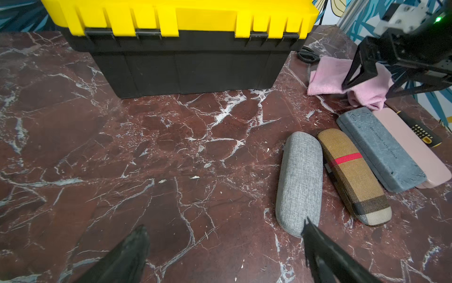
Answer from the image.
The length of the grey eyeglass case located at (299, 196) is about 6.3 in.
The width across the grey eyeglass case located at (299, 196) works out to 2.5 in.
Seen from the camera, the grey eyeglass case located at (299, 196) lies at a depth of 9.0 in.
